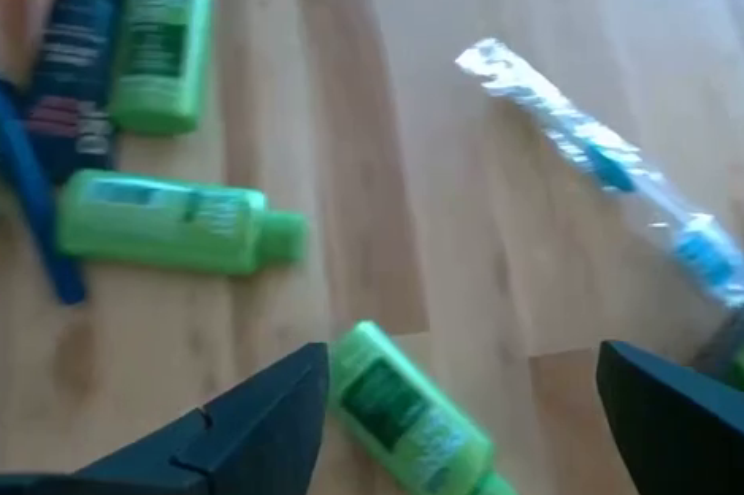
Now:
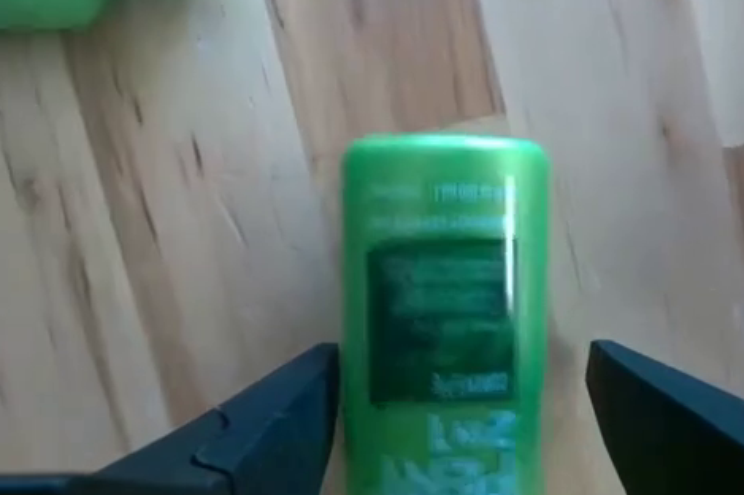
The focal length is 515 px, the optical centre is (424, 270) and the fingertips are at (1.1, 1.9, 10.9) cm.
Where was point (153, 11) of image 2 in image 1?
[273, 270]
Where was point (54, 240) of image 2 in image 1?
[202, 371]
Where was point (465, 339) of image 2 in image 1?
[401, 411]
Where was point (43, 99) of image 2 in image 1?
[214, 303]
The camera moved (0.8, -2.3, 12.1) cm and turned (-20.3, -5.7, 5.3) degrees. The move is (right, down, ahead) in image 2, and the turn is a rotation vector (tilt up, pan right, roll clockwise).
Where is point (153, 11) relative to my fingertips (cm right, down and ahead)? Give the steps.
Same point in image 1: (273, 270)
Lens distortion: small
Corrected for the turn = (273, 270) rotated by (20.3, 5.7, -5.3) degrees = (312, 95)
Shift in x = 312 - 153 = 159 px
Pixels from centre = 312 - 424 = -112 px
Depth = (focal length * move right - pixels from centre * move ahead) / shift = (515 * 0.8 - (-112) * 12.1) / 159 = (412 - (-1355.2)) / 159 = 1767.2 / 159 = 11.1 cm
Right of the camera = (x - centre x) * depth / focal length = (153 - 424) * 11.1 / 515 = -5.8 cm
Down from the camera = (y - centre y) * depth / focal length = (11 - 270) * 11.1 / 515 = -5.6 cm
From the fingertips = (right, down, depth) - fingertips = (-5.8, -5.6, 11.1) - (1.1, 1.9, 10.9) = (-6.9, -7.5, 0.2) cm
Between the fingers? no
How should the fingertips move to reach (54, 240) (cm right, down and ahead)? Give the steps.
Same point in image 1: (202, 371)
Lens distortion: small
Corrected for the turn = (202, 371) rotated by (20.3, 5.7, -5.3) degrees = (264, 203)
Shift in x = 264 - 54 = 210 px
Pixels from centre = 264 - 424 = -160 px
Depth = (focal length * move right - pixels from centre * move ahead) / shift = (515 * 0.8 - (-160) * 12.1) / 210 = (412 - (-1936)) / 210 = 2348 / 210 = 11.2 cm
Right of the camera ≈ -8.2 cm
Down from the camera ≈ -0.7 cm
From the fingertips = (right, down, depth) - fingertips = (-8.2, -0.7, 11.2) - (1.1, 1.9, 10.9) = (-9.3, -2.6, 0.3) cm
Between the fingers? no
